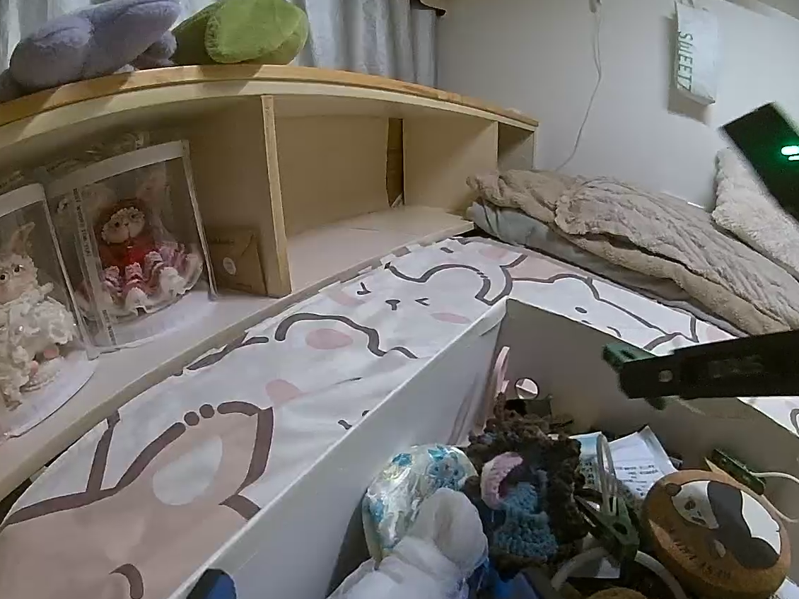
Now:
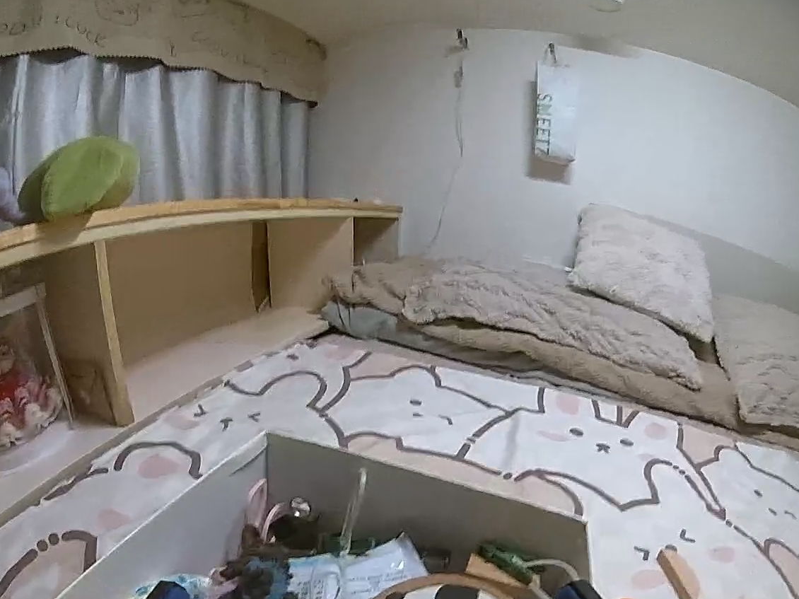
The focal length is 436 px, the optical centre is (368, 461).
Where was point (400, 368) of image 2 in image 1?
[557, 275]
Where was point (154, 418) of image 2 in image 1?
[313, 291]
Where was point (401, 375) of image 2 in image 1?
[559, 282]
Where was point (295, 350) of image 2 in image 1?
[447, 244]
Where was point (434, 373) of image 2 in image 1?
[591, 285]
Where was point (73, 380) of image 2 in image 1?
[218, 247]
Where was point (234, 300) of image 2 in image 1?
[372, 191]
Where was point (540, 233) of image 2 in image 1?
[677, 168]
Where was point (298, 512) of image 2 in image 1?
[521, 394]
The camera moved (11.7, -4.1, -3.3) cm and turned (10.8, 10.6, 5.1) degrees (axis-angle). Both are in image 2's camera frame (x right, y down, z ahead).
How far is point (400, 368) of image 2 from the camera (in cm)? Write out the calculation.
In image 1: (557, 275)
Lens distortion: too large to triangulate
Estimated depth ≈ 79.4 cm
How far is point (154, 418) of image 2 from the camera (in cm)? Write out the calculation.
In image 1: (313, 291)
Lens distortion: too large to triangulate
Estimated depth ≈ 54.4 cm
